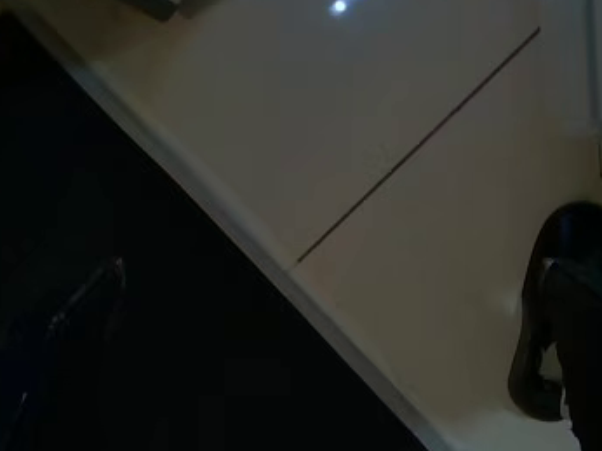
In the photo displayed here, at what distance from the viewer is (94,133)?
666mm

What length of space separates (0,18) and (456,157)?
1.507 feet

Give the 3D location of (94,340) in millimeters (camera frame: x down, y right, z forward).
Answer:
(16, -28, 95)

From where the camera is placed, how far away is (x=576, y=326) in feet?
0.329

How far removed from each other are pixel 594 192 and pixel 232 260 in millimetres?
329

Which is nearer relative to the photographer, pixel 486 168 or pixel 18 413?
pixel 18 413

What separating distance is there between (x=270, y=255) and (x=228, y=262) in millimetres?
41

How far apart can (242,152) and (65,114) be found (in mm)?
180

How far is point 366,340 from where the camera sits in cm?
65.1

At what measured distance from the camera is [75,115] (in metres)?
0.667

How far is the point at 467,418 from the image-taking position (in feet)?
2.107

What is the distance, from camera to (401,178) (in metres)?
0.636

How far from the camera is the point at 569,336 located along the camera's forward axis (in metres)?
0.104

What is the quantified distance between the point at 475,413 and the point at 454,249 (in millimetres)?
150

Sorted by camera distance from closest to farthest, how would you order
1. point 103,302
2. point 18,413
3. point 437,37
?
point 18,413 < point 103,302 < point 437,37

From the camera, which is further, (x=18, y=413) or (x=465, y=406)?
(x=465, y=406)

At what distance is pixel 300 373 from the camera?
2.167ft

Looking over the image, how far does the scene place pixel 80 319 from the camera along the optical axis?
0.087 m

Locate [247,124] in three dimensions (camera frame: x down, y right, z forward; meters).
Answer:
(-0.094, -0.050, 0.648)

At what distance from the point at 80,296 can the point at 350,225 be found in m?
0.561

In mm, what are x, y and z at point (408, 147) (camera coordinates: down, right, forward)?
(-71, 96, 633)

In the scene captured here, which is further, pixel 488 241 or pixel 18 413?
pixel 488 241

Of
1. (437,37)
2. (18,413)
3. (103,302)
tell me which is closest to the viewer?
(18,413)
